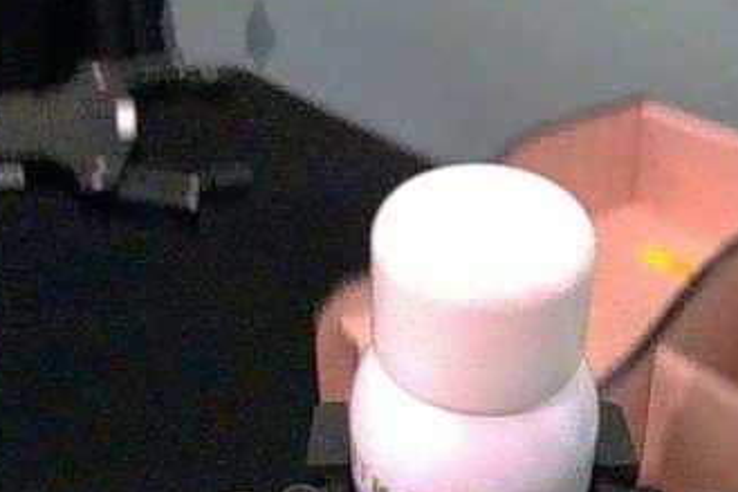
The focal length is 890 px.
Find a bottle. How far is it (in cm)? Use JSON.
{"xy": [474, 396], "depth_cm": 12.2}
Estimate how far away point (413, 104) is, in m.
0.720
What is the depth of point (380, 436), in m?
0.132
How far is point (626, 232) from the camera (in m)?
0.421
